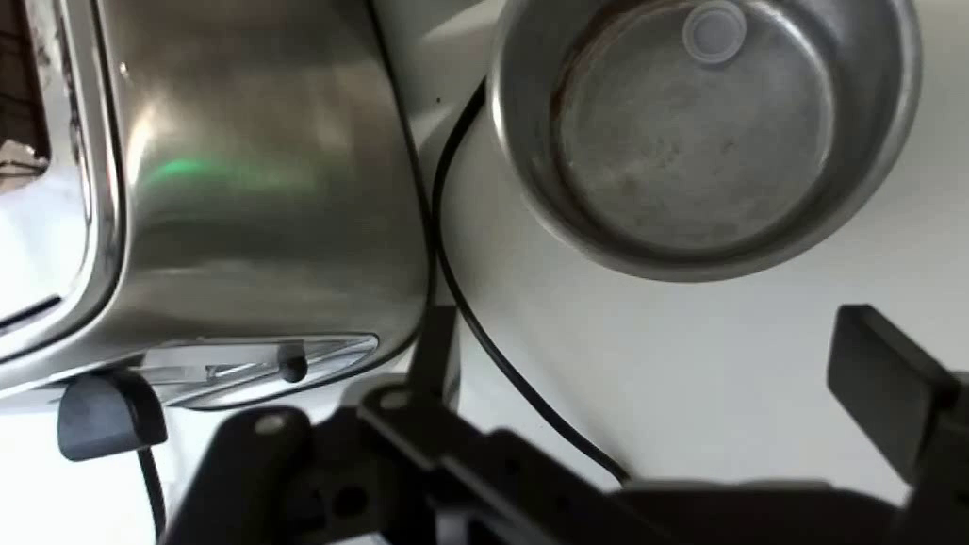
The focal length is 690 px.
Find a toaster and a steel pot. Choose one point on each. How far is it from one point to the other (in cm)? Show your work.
Toaster: at (258, 154), depth ≈ 23.9 cm
Steel pot: at (701, 262), depth ≈ 26.7 cm
Difference in the image plane ≈ 16.5 cm
Depth difference = 26.7 − 23.9 = 2.8 cm
Total distance = √(difference in the image plane² + depth difference²) = √(16.5² + 2.8²) = 16.7 cm
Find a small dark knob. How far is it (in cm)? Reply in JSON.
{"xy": [293, 363], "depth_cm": 31.0}
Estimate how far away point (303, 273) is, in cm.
25.4
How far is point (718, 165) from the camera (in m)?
0.320
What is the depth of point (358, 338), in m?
0.297
